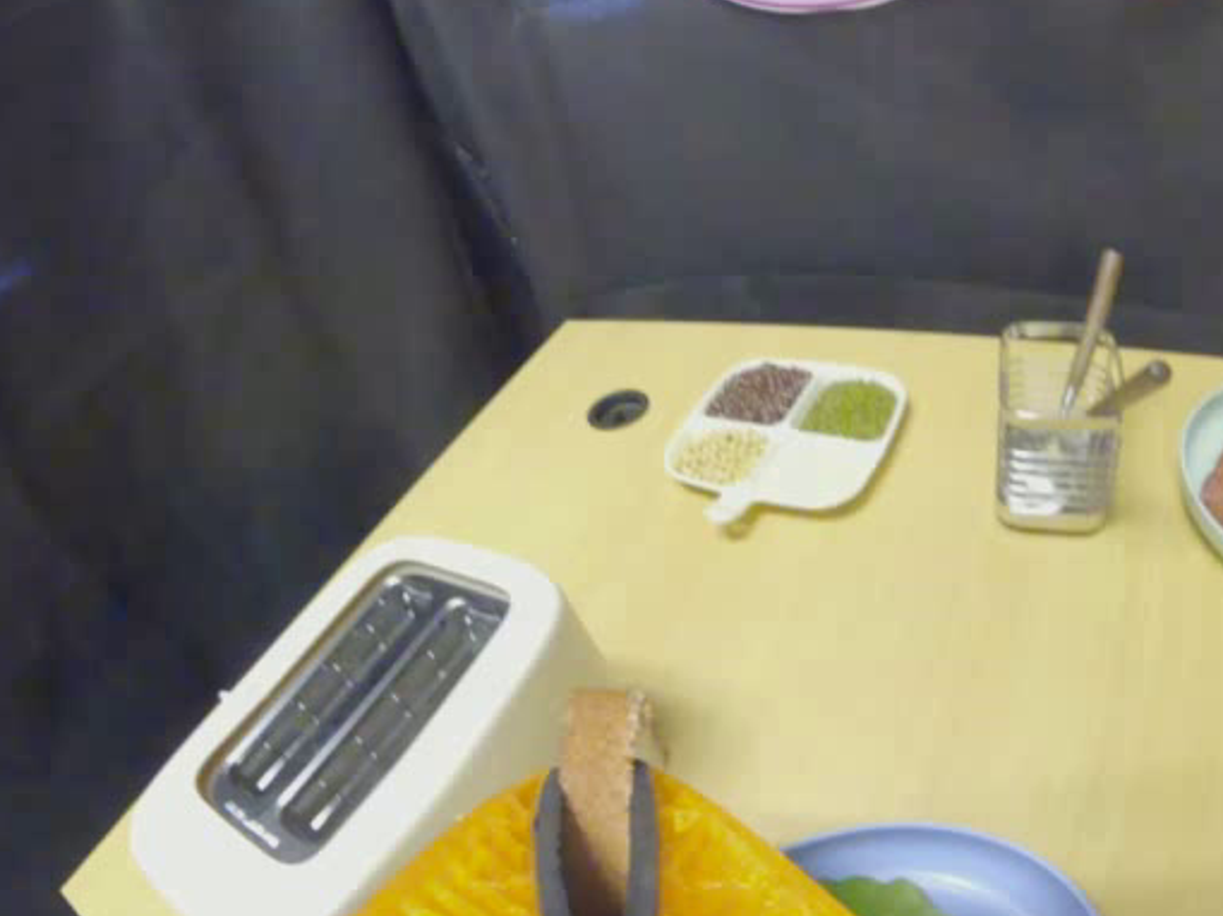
Suppose I mirror this picture across its vertical axis. Would the pale blue plate at <986, 883> then appear on the left or right?
left
To find the pale blue plate at <986, 883> in a copy of this photo rotated 180 degrees, should you look on the left or right?
left
